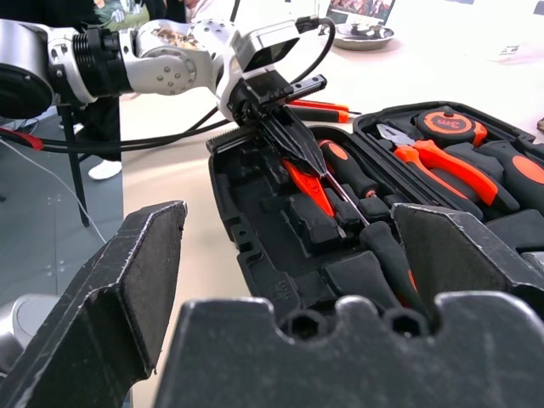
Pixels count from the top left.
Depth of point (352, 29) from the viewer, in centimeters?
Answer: 69.1 cm
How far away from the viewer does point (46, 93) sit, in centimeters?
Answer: 28.5 cm
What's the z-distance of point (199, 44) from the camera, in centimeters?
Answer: 30.7 cm
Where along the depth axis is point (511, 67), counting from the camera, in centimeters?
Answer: 53.2 cm
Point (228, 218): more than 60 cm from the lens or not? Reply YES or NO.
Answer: NO
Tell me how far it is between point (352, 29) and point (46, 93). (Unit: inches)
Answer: 23.7 in
